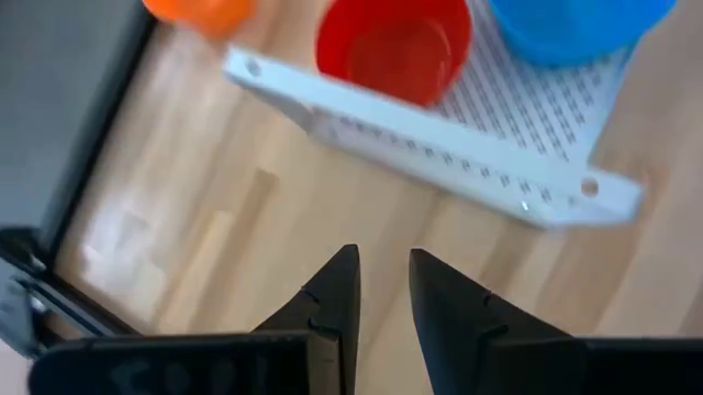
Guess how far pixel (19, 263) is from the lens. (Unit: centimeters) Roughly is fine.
37 centimeters
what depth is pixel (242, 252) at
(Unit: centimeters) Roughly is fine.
34 centimeters
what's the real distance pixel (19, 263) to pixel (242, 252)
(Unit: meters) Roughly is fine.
0.25 meters
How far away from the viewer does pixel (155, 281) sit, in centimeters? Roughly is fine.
36 centimeters
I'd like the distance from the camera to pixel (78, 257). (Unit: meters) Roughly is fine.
0.39 meters
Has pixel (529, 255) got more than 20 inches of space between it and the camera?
no
